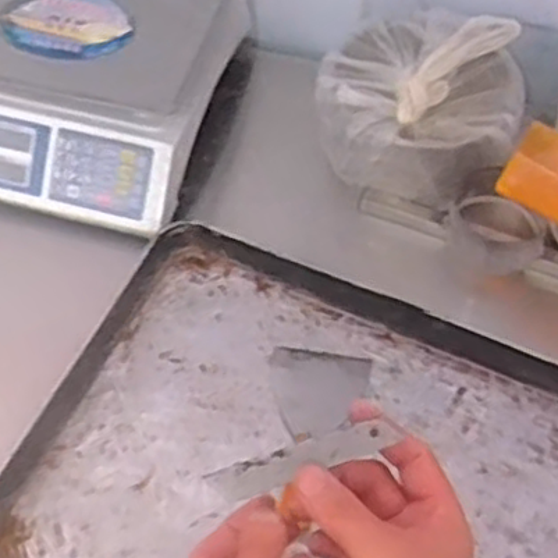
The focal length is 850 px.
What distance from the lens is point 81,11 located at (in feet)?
3.22

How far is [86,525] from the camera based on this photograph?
77.3 centimetres

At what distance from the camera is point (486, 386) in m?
0.84

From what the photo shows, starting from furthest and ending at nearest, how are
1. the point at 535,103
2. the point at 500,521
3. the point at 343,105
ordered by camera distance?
the point at 535,103
the point at 343,105
the point at 500,521

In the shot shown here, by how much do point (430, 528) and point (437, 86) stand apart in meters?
0.58

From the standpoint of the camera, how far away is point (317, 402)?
2.724 ft

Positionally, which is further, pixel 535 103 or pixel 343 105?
pixel 535 103

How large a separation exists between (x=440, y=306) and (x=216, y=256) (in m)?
0.26

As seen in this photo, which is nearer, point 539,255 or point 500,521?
point 500,521

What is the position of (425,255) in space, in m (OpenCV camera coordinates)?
(0.166, -0.026, 0.959)

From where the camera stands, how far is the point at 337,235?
1029mm

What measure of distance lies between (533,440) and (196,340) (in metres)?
0.35

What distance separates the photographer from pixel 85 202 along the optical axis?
0.92 meters

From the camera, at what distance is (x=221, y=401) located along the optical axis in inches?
32.79

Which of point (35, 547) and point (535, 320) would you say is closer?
point (35, 547)

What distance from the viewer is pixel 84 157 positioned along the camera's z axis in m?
0.91

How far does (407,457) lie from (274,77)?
0.73m

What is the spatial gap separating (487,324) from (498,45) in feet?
0.99

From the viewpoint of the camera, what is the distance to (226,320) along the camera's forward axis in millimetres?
887

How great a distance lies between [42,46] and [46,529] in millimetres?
520

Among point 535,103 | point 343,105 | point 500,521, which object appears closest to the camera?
point 500,521

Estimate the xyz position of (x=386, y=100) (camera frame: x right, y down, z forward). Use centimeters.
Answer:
(11.1, -18.3, 88.3)

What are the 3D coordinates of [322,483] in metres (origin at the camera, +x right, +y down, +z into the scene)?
(0.023, 0.106, 0.437)
